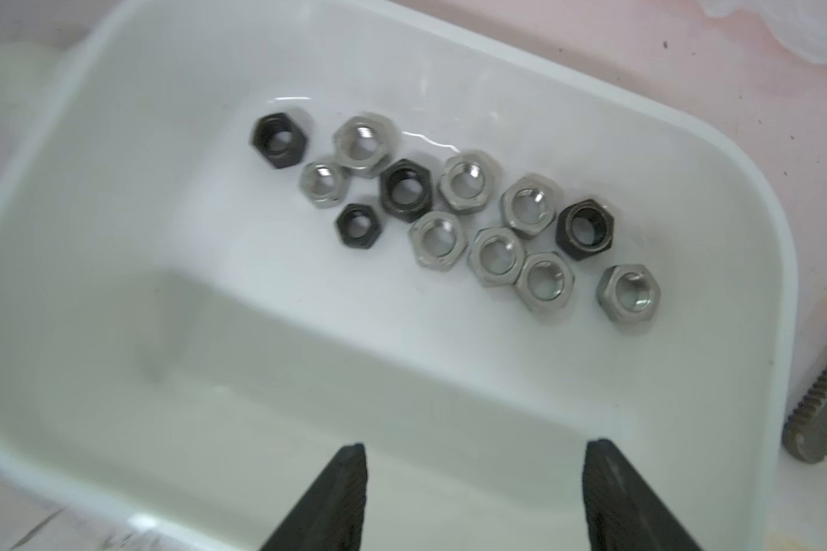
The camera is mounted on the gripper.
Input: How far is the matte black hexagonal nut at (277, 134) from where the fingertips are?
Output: 166 millimetres
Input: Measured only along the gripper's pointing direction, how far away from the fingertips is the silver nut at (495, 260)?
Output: 102 millimetres
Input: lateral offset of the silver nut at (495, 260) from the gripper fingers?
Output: Right 10 millimetres
